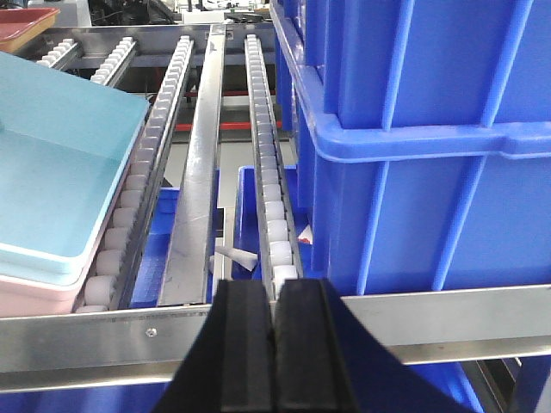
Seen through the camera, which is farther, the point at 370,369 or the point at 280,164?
the point at 280,164

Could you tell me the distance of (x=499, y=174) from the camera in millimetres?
318

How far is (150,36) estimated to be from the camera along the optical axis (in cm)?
102.4

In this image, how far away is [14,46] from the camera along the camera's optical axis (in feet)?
2.715

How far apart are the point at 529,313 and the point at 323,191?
0.218 m

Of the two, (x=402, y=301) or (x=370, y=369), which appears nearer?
(x=370, y=369)

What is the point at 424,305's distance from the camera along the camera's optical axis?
1.254ft

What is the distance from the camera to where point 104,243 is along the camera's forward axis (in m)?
0.448

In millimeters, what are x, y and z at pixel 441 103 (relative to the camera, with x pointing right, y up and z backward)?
(111, 60, -288)

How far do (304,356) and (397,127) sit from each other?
0.237 m

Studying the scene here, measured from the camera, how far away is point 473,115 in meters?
0.293

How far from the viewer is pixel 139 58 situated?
1032 mm

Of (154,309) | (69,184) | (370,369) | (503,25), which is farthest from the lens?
(69,184)

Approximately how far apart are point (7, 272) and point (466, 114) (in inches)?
13.66

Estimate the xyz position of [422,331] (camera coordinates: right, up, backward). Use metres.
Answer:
(0.135, -0.128, -0.394)

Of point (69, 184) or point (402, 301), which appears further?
point (69, 184)

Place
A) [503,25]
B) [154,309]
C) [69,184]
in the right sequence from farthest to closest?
1. [69,184]
2. [154,309]
3. [503,25]

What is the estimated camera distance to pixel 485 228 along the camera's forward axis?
13.67 inches

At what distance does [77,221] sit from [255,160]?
8.96 inches

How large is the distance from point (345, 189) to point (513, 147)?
0.113 metres

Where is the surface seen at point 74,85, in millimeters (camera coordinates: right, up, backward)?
(-249, 133, -532)

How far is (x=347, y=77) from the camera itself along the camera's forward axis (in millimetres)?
274

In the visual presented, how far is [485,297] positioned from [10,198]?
487mm
